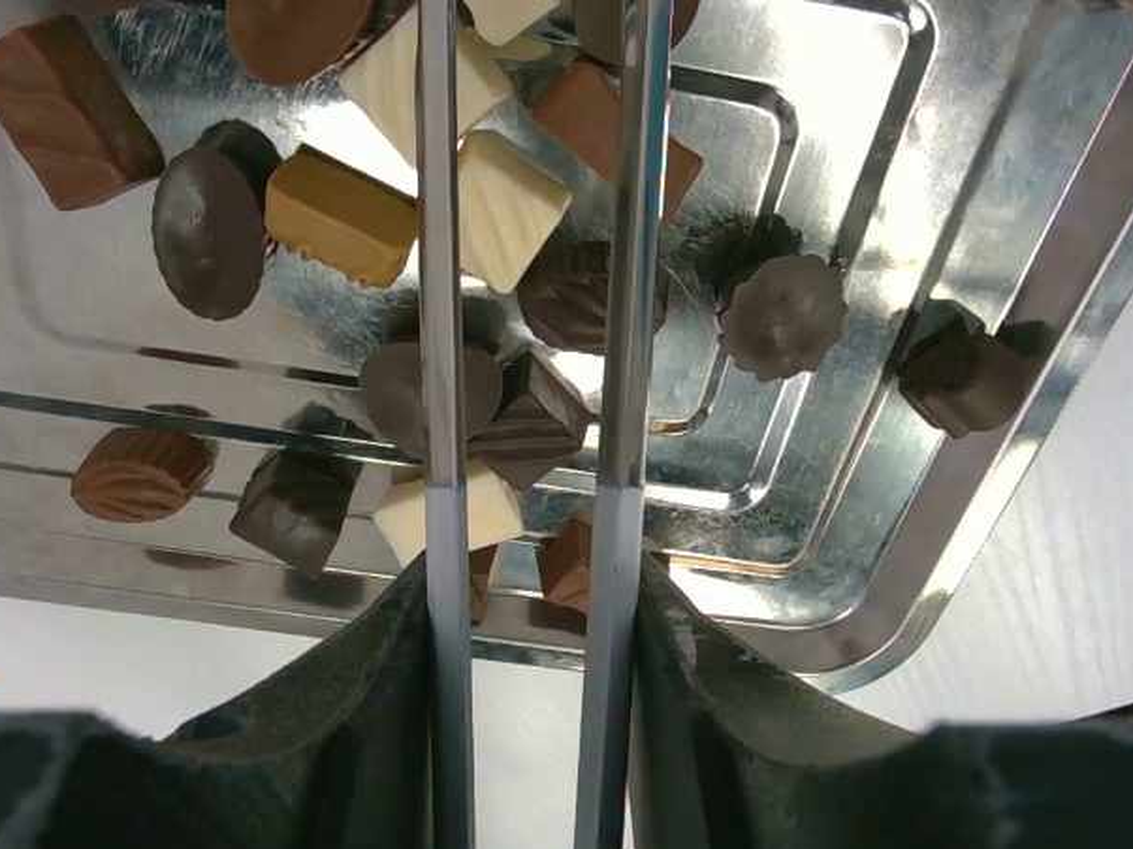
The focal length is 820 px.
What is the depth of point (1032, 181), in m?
0.184
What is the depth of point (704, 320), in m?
0.203
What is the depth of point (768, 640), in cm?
26.1
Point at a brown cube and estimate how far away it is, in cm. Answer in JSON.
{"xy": [36, 74], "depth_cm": 15.8}
